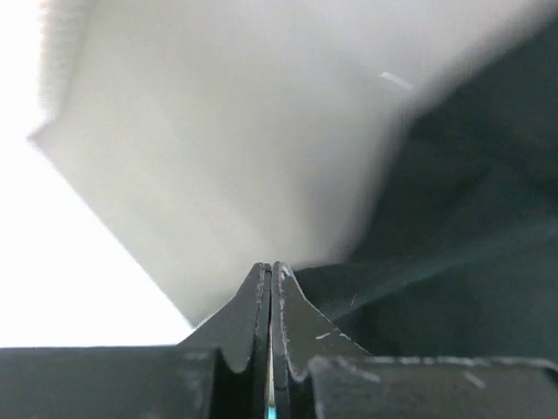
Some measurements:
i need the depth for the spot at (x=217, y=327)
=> 8.8 centimetres
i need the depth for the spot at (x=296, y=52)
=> 30.9 centimetres
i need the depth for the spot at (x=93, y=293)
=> 47.9 centimetres
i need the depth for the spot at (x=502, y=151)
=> 27.7 centimetres
